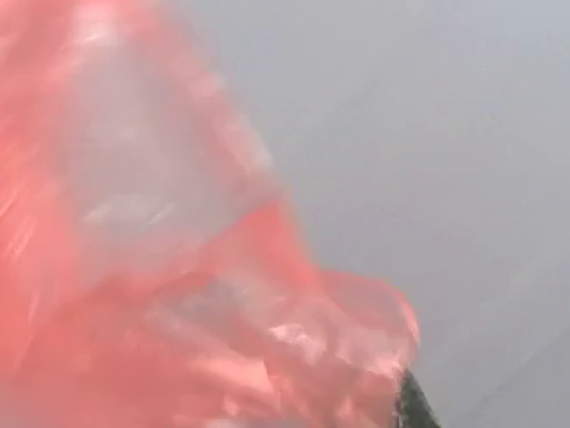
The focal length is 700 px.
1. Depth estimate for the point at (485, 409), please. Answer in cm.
Around 43.6 cm.
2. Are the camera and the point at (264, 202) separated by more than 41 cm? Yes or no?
Yes.
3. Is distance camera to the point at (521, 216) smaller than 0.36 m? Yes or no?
No.
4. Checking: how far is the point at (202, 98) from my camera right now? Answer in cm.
Depth: 56.4 cm.
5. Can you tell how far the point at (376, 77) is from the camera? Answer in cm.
Its depth is about 51.4 cm.
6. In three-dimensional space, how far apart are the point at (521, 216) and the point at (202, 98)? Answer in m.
Best guess: 0.260 m.
